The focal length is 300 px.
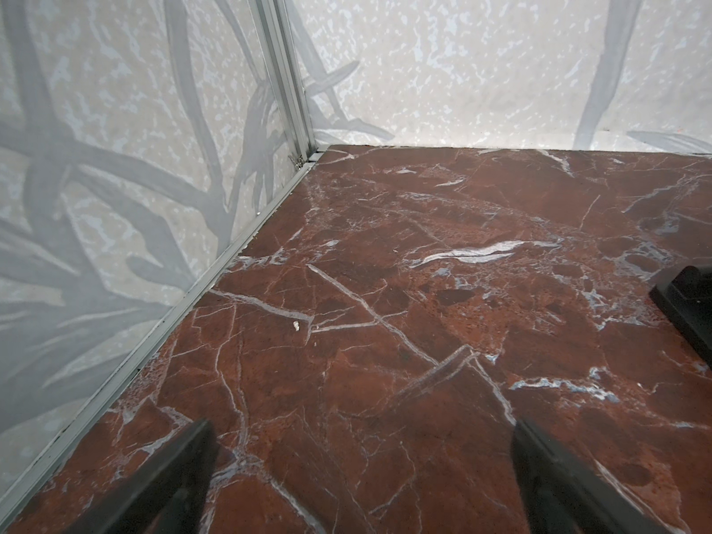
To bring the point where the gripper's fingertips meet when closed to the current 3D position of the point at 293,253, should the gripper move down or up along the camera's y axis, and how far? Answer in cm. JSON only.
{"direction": "up", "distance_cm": 6.2}

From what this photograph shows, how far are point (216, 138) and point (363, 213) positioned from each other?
0.653ft

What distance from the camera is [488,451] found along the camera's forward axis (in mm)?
155

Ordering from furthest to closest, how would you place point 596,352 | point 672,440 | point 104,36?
1. point 104,36
2. point 596,352
3. point 672,440

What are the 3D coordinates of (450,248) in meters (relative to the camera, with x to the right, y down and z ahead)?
(0.084, -0.015, 0.262)

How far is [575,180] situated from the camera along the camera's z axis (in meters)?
0.30

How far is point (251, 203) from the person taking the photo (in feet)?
1.40

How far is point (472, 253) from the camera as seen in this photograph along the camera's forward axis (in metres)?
0.25

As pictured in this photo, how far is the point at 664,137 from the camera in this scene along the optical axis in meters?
0.34

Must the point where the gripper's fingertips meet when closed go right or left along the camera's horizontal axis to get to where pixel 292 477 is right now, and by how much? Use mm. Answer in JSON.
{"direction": "left", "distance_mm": 36}

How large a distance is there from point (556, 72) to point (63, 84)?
1.536 ft

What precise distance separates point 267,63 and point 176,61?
0.447 ft

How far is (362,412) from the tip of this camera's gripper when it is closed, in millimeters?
90

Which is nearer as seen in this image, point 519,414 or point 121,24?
point 519,414

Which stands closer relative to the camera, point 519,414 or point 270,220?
point 519,414

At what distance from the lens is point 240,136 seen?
392mm

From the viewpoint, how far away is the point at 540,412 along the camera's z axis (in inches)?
6.44

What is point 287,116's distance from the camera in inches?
17.83

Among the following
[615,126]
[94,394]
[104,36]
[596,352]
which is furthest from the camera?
[615,126]

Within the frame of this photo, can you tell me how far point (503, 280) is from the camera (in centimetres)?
22.9

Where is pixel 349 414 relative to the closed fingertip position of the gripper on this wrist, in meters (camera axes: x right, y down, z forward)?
(-0.005, 0.032, 0.085)

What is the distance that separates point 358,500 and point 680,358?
20.0 centimetres

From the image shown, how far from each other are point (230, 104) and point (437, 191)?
27.0 centimetres

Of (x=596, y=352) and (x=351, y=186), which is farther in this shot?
(x=351, y=186)

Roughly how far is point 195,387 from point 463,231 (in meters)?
0.24

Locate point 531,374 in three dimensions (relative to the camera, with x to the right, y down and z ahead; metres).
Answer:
(0.106, 0.061, 0.178)

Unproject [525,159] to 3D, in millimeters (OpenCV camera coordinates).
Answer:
(198, -117, 343)
